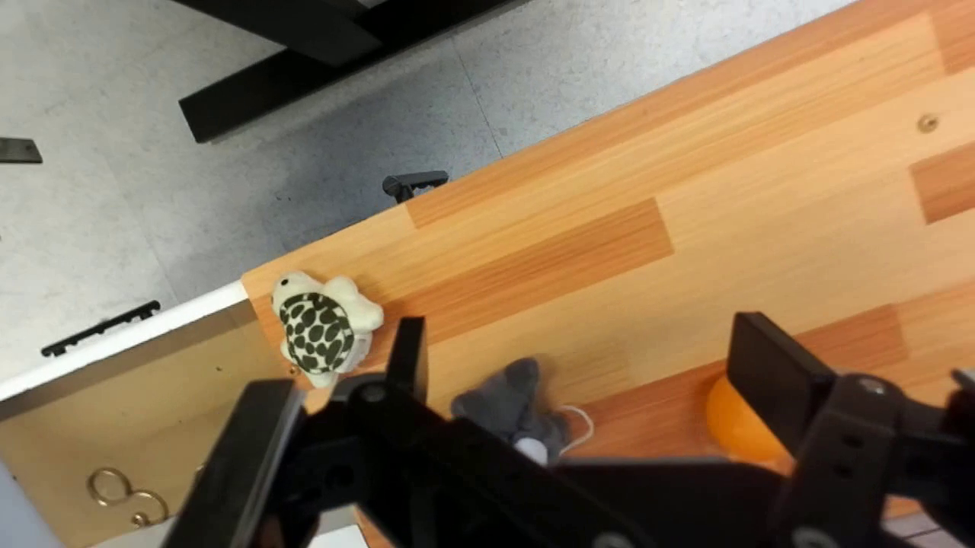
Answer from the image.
[request] 3 cm of clearance, enough for the white plush toy?
[reply] No
[request] Tell me the distance between the camera and the white plush toy. Give it in cm. Reply in plain English.
[reply] The scene depth at the white plush toy is 28.5 cm.
